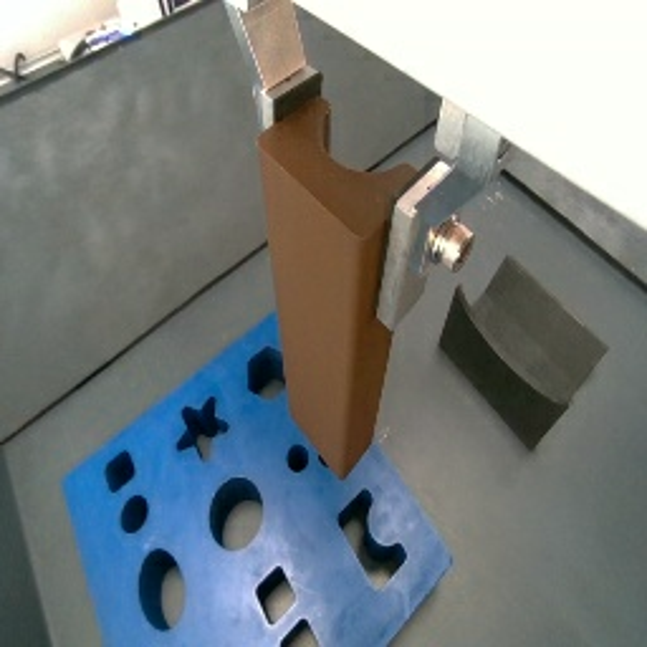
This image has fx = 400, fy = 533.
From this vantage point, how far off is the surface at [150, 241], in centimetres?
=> 43.8 cm or so.
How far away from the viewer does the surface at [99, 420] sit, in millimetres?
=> Its depth is about 406 mm.
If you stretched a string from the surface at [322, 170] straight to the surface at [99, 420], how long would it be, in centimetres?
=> Close to 37.9 cm.
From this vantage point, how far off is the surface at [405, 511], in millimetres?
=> Roughly 312 mm from the viewpoint.
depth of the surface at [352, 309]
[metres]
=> It's about 0.126 m away.
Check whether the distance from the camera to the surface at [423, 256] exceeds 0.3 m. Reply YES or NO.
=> NO
